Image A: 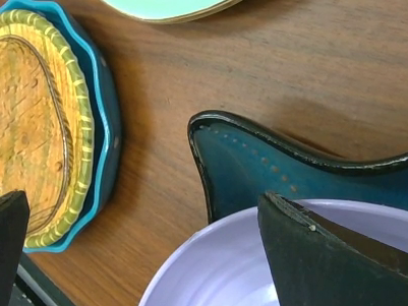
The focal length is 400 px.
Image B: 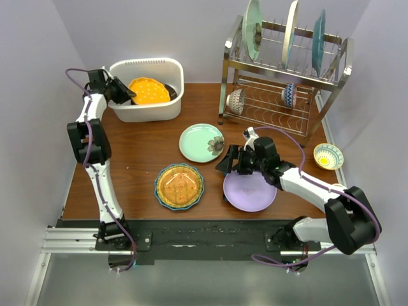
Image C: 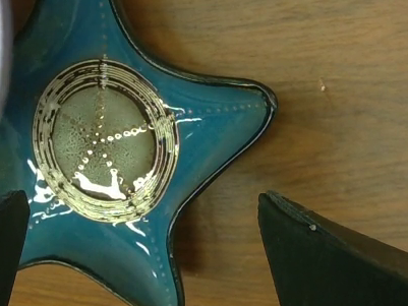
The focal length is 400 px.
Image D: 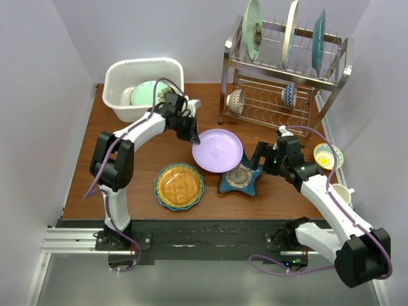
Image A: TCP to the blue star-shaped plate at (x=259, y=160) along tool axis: 0.024 m
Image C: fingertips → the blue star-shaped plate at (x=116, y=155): 0.108 m
